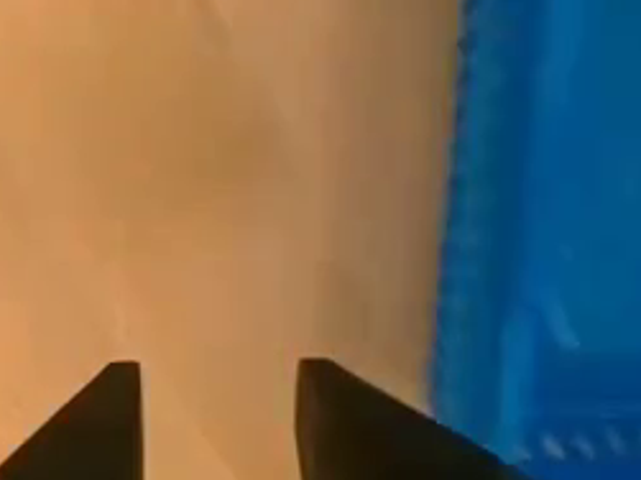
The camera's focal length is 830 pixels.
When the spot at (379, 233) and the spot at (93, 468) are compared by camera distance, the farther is the spot at (379, 233).
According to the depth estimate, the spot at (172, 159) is 17.8 cm from the camera.
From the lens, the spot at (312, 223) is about 18.8 cm away.
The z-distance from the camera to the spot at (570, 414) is 21.0 cm.
